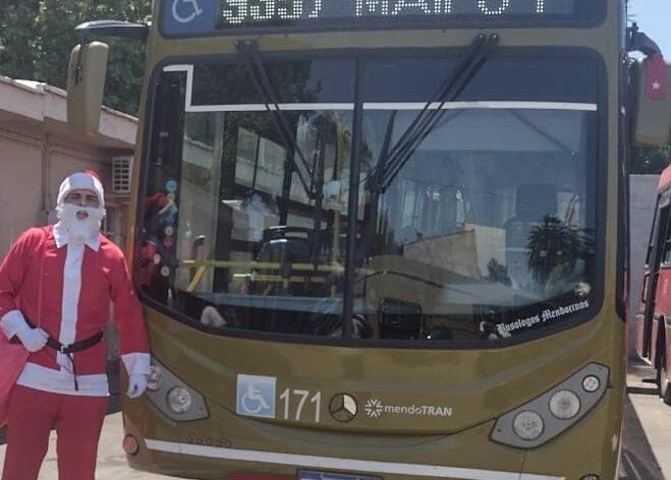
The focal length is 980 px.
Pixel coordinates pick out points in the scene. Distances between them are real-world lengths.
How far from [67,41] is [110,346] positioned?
8.98 metres

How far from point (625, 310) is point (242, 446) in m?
1.98

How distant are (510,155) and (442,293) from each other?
2.46 ft

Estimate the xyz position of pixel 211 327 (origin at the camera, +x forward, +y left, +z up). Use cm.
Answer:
(498, 63, -45)

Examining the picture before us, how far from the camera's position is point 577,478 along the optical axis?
459 centimetres

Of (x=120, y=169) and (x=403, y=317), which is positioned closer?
(x=403, y=317)

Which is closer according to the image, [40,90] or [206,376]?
[206,376]

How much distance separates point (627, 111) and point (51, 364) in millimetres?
3143

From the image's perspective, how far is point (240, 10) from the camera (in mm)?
5227

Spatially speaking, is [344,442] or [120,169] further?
[120,169]

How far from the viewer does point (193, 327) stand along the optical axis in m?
5.00

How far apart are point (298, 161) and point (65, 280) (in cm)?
129

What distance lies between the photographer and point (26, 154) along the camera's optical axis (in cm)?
1178

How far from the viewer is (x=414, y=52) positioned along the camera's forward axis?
4.93 m

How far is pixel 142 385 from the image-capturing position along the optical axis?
4855mm

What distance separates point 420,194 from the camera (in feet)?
15.8

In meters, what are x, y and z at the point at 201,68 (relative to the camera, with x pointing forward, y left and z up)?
(5.20, 0.71, 0.91)

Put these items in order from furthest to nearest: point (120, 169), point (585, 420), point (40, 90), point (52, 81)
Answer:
point (52, 81)
point (120, 169)
point (40, 90)
point (585, 420)

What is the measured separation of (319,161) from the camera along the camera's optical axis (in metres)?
4.93

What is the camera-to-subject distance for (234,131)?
5.08 metres

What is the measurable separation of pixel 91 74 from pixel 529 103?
2273 millimetres

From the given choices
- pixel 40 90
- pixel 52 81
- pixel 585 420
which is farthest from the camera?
pixel 52 81

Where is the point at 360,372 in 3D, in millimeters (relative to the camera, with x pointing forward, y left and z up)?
(4743, -123, -642)
